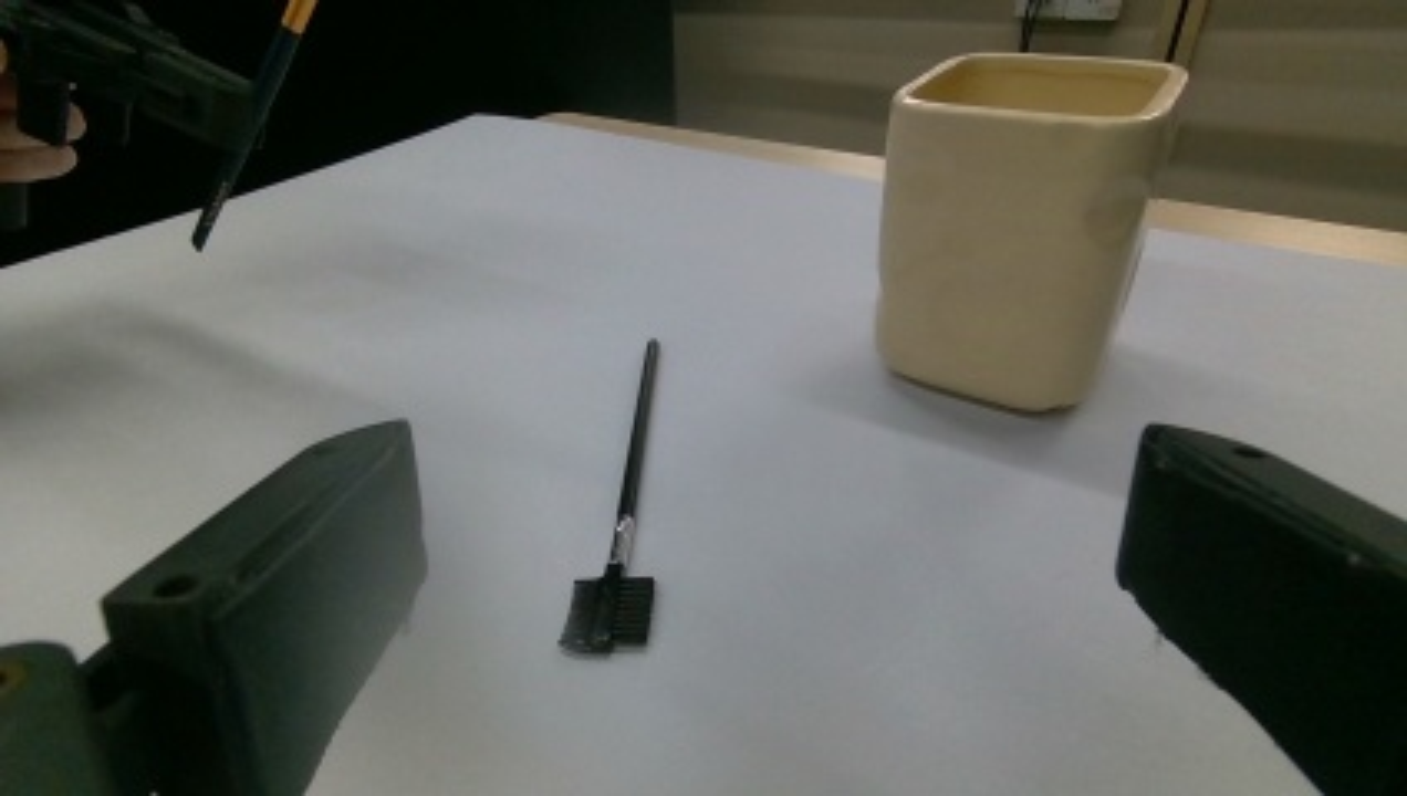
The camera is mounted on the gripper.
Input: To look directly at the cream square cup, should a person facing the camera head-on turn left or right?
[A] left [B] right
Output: A
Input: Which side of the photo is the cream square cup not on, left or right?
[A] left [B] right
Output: A
